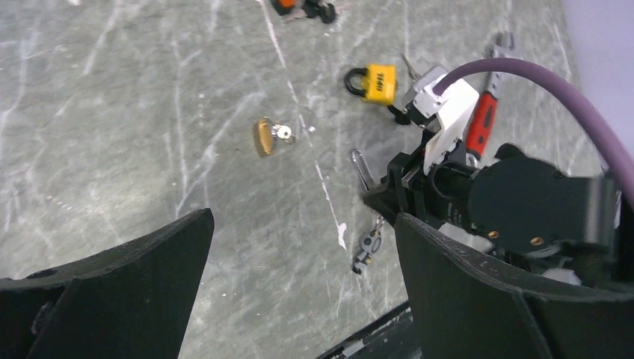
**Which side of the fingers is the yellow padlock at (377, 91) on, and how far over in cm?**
Just about 7.9 cm right.

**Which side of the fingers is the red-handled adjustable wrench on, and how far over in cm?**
Just about 25.2 cm right.

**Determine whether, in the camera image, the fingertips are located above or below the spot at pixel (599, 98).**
The fingertips appear below the spot at pixel (599, 98) in the camera image.

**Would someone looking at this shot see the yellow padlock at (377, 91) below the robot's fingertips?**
No.

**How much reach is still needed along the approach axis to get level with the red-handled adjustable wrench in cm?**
29.1 cm from the fingertips.

